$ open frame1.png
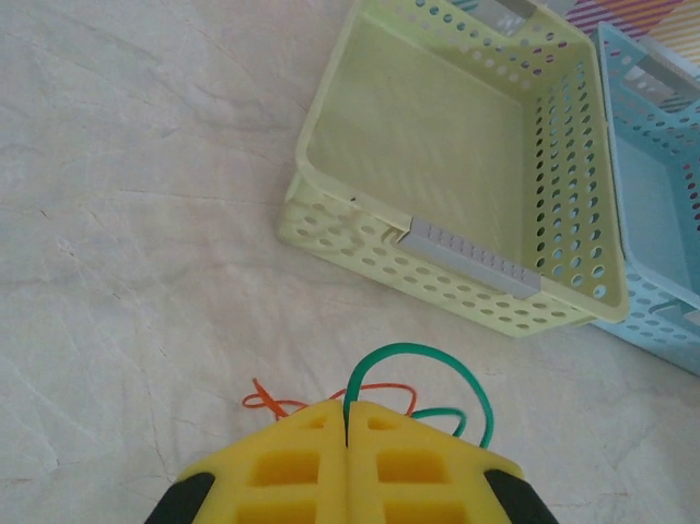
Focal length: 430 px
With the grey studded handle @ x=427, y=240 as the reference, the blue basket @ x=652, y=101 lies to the right in the picture.
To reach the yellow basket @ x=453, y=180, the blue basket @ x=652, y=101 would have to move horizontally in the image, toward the left.
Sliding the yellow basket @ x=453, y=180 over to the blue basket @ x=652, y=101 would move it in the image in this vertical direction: up.
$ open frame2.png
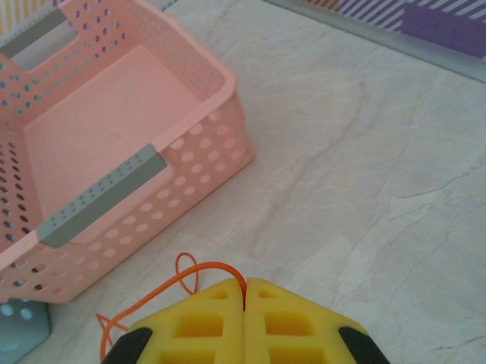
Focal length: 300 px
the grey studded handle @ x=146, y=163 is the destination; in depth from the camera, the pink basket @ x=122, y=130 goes closer
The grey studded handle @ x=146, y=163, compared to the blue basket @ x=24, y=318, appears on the right side in the image.
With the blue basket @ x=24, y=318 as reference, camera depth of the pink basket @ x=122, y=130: farther.
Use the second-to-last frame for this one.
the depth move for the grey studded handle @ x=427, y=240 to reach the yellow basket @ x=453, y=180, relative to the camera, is farther
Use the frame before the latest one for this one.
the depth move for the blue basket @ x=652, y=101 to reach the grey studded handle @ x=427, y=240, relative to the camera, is closer
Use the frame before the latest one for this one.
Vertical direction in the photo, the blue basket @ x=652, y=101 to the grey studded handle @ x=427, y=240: down.
